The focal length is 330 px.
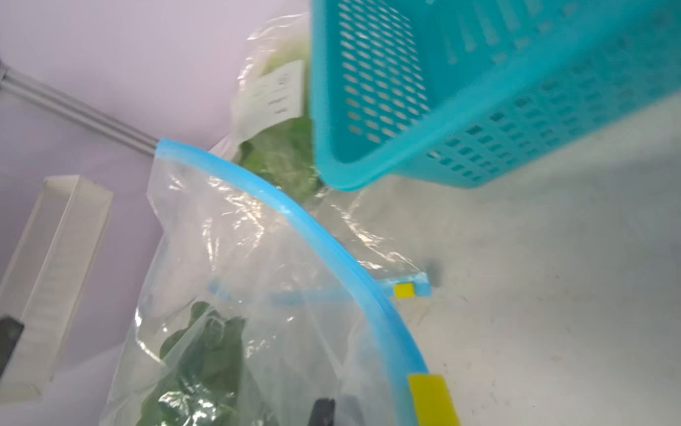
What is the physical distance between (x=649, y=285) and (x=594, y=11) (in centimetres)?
11.4

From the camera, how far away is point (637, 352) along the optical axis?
0.14 meters

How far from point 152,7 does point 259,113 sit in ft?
1.10

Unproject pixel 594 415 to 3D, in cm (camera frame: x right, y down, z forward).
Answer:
(11.3, 8.5, 14.7)

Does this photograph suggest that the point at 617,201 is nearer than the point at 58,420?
Yes

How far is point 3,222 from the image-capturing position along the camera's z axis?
57.2 cm

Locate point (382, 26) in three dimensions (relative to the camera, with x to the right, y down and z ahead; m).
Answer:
(0.033, -0.140, 0.274)

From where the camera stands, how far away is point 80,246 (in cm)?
54.0

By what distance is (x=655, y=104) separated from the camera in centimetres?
17.1

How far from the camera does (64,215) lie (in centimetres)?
51.5

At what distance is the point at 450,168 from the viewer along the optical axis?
18.4cm

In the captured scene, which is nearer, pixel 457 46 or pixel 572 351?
pixel 572 351

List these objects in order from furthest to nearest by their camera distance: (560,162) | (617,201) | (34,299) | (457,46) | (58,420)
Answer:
(58,420), (34,299), (457,46), (560,162), (617,201)

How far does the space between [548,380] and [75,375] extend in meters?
0.77

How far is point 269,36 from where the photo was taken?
0.34m

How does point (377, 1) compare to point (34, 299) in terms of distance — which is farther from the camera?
point (34, 299)

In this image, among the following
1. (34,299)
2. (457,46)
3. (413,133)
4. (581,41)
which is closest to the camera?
(581,41)

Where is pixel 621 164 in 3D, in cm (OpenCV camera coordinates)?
(14.3, -2.3, 17.2)

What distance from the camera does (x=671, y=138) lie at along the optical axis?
0.16 metres

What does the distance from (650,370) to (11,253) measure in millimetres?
838

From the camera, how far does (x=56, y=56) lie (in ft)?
1.87

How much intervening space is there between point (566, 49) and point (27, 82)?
862 mm

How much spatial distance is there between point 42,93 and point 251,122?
64.7cm
